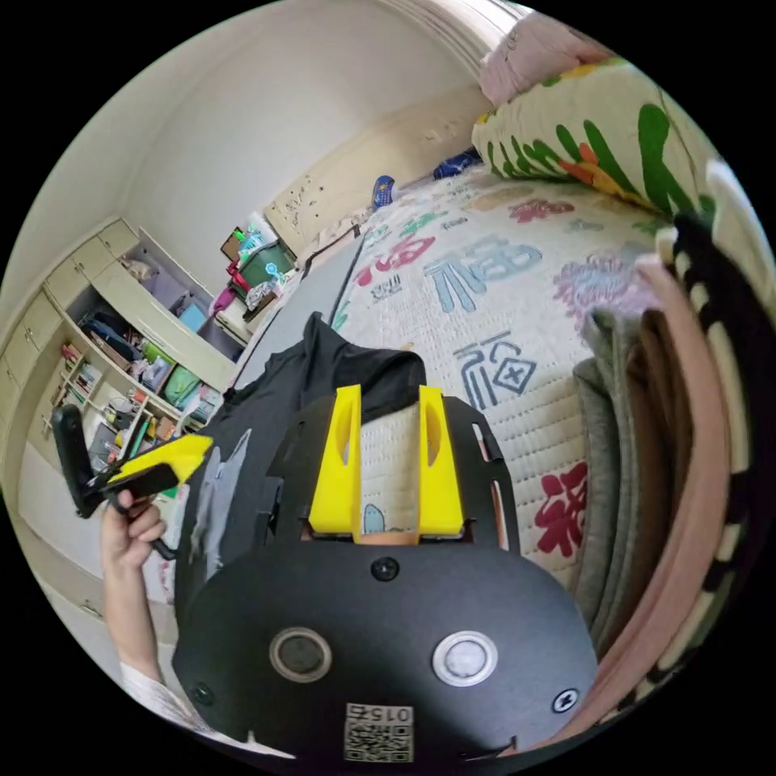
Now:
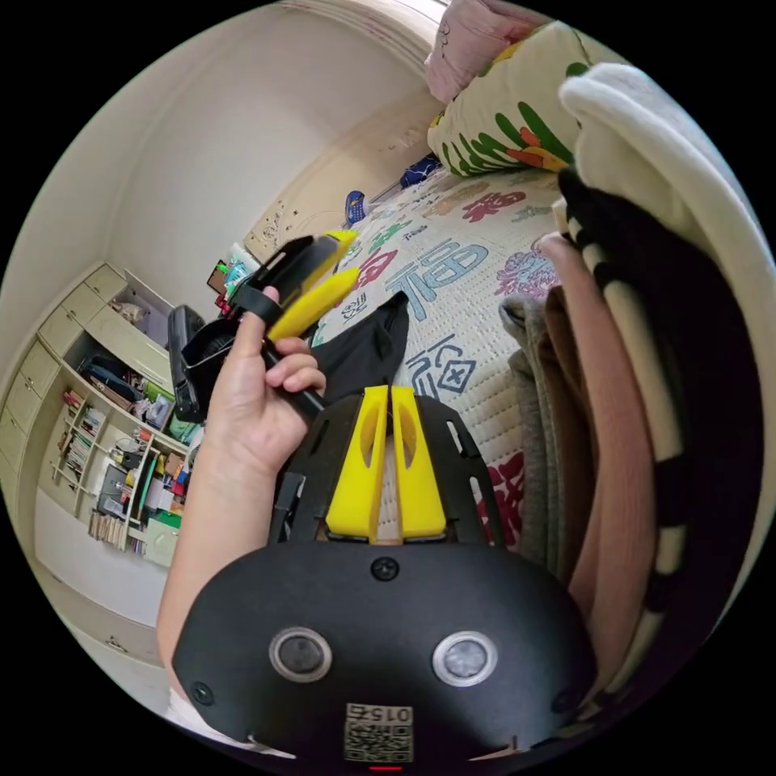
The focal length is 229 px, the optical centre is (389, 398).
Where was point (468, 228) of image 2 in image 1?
[516, 228]
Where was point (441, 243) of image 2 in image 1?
[487, 238]
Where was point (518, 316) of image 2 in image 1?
[605, 326]
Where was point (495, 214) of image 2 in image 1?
[544, 220]
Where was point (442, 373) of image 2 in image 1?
[498, 369]
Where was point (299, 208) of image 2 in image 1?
[326, 184]
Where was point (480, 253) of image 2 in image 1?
[533, 255]
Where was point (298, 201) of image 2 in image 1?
[326, 178]
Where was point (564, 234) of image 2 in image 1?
[668, 265]
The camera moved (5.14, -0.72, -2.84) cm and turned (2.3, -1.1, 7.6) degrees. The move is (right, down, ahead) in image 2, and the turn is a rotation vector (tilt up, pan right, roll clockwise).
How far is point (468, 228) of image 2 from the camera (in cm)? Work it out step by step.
In image 1: (516, 228)
Lens distortion: too large to triangulate
Depth: about 37.6 cm
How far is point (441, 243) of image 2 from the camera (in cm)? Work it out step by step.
In image 1: (487, 238)
Lens distortion: too large to triangulate
Depth: about 40.4 cm
